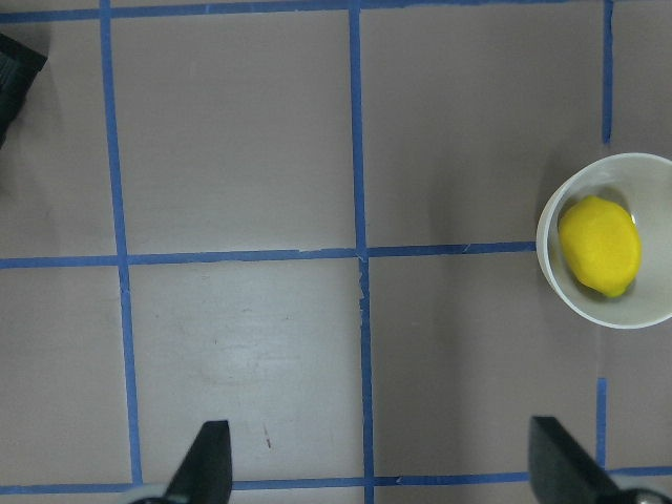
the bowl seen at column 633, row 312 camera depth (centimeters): 44
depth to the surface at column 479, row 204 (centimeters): 48
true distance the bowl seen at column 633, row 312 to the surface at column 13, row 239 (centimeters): 60
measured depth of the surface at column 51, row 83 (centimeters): 47
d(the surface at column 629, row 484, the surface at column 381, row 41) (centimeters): 52
